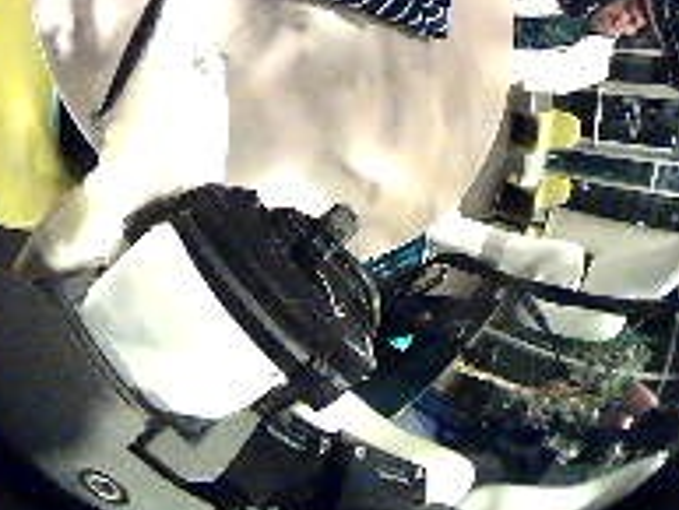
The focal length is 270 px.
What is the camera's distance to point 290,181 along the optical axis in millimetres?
244

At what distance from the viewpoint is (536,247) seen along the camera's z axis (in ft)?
1.517

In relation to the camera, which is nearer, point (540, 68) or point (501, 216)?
point (540, 68)

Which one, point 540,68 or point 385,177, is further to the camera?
point 540,68

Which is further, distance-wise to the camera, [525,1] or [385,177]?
[525,1]

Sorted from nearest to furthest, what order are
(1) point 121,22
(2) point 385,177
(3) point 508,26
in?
1. (1) point 121,22
2. (2) point 385,177
3. (3) point 508,26

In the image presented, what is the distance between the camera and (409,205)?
1.285 feet

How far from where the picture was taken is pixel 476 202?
2.507 m

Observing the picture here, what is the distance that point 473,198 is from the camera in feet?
7.934

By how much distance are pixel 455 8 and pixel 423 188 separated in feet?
0.987

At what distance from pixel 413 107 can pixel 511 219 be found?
3.128m

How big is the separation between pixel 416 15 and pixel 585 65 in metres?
0.931

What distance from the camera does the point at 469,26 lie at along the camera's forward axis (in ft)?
1.014

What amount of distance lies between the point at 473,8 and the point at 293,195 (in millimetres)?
458

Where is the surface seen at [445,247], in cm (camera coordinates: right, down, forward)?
(22.2, -0.2, 58.0)

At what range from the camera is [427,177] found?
0.393 metres

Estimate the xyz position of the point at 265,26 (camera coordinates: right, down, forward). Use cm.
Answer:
(-6.3, -16.8, 14.9)

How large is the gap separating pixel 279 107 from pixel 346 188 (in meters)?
0.123

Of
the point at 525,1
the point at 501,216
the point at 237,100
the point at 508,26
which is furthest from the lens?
the point at 501,216

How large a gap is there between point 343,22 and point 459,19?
26.5 centimetres

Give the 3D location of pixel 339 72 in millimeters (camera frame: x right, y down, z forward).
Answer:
(-1, -168, 212)

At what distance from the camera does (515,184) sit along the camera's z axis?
2.949 meters

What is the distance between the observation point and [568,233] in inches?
122.85
